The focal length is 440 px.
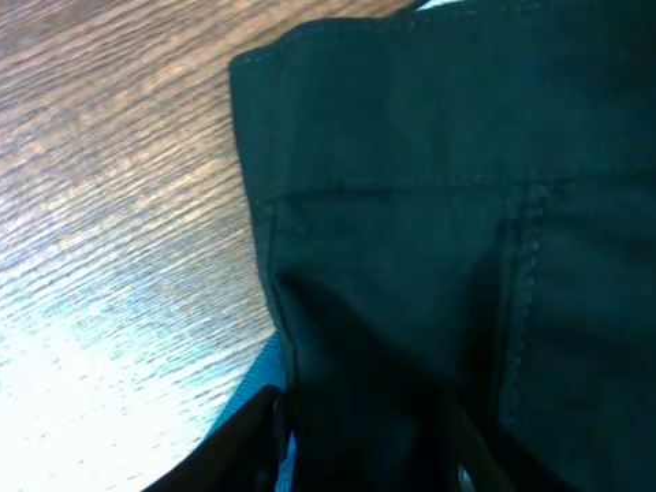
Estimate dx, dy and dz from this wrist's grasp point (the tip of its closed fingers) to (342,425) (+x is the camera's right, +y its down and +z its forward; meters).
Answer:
(-0.004, 0.005, 0.002)

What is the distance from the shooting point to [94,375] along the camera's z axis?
0.387ft

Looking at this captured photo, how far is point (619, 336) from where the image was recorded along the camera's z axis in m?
0.088

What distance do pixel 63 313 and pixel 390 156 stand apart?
0.306ft

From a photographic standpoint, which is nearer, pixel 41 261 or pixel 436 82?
pixel 436 82

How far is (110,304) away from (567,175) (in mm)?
114

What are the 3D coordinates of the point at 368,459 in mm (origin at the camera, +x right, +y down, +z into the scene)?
(9, 47, 97)

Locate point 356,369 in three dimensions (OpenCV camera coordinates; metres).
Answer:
(0.006, 0.027, 0.097)

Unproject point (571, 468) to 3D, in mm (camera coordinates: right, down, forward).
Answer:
(51, 47, 89)

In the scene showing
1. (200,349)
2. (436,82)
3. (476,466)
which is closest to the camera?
(476,466)

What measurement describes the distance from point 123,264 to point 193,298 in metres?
0.021

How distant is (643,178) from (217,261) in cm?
9.9

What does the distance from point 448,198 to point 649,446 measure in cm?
6.6

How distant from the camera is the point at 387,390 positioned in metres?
0.097

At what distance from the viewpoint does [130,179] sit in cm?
11.9

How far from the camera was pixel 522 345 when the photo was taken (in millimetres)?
91

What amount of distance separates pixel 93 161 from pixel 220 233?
4.0cm

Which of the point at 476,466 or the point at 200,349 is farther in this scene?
the point at 200,349

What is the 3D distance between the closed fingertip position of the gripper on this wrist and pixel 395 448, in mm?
13

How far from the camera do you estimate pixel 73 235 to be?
0.397 feet

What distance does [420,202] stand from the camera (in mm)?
92

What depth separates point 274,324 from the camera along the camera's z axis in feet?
0.366

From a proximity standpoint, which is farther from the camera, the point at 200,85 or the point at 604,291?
the point at 200,85

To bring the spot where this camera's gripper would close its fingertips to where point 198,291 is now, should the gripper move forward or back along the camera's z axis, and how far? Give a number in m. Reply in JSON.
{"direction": "forward", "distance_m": 0.020}

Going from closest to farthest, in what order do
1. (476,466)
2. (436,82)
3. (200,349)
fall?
(476,466)
(436,82)
(200,349)

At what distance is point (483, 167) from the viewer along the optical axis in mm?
90

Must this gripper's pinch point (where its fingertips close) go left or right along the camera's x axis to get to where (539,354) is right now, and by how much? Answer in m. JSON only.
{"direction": "right", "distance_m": 0.037}
